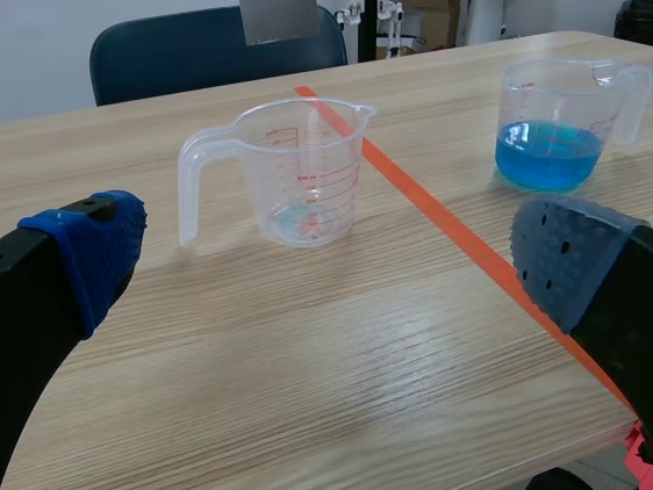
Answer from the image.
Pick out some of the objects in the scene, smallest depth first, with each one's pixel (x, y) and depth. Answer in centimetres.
- clear plastic measuring cup: [301, 157]; 28.0 cm
- orange tape strip: [492, 262]; 31.1 cm
- clear plastic measuring cup: [558, 117]; 34.6 cm
- dark blue chair: [130, 60]; 73.7 cm

